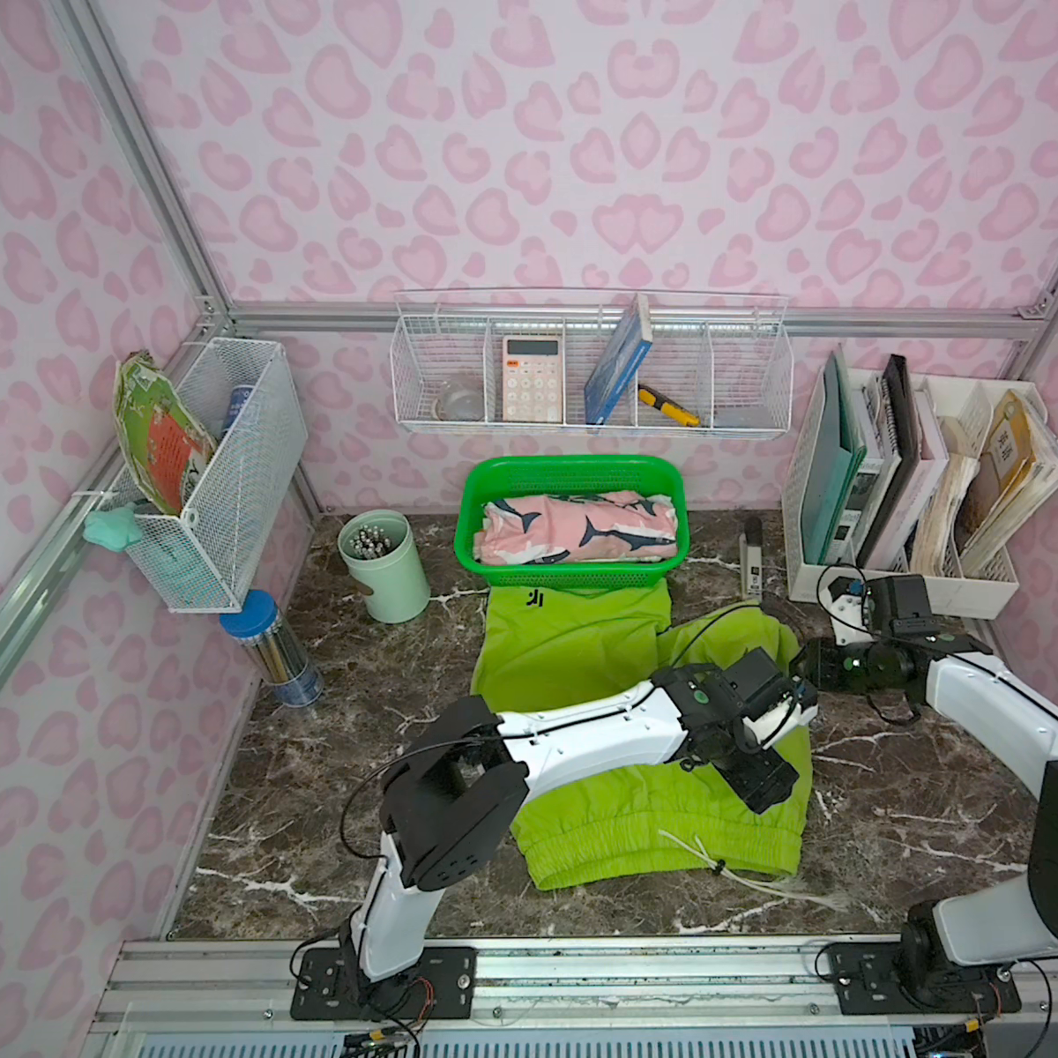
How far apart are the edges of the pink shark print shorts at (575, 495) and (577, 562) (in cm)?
10.6
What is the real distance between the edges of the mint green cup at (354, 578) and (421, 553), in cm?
11.1
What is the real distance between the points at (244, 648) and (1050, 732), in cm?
87.7
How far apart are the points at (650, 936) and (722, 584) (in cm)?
54.8
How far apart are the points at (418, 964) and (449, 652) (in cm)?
47.0
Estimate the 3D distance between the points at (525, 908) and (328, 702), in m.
0.421
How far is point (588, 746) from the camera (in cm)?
54.3
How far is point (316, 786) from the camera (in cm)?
90.5
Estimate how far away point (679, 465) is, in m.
1.208
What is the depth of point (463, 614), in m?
1.086
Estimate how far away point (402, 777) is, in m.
0.520
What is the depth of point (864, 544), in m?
1.020
